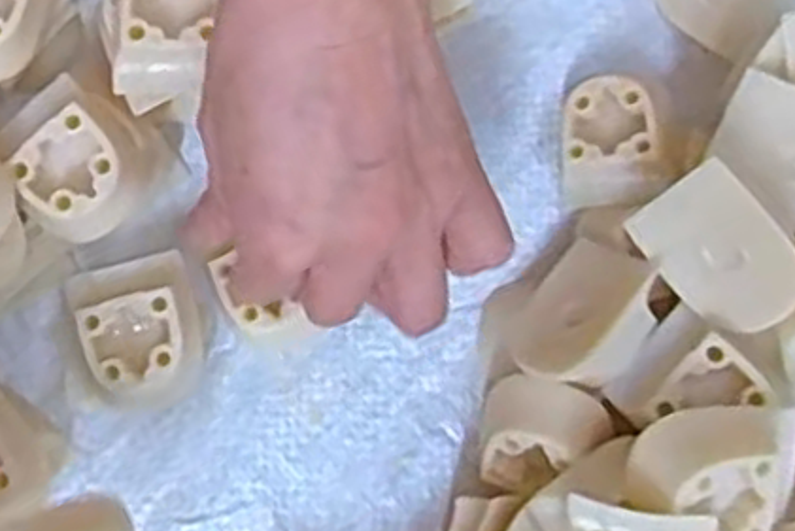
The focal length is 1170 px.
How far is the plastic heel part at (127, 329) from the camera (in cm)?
37.1
